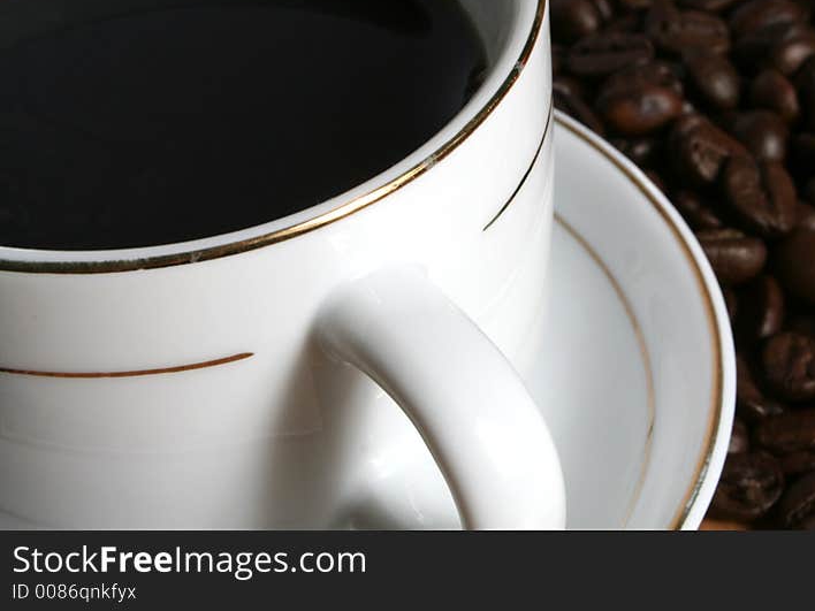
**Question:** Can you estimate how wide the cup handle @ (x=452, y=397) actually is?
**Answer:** 1.2 centimetres

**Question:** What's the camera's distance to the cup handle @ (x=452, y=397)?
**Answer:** 20.3 centimetres from the camera.

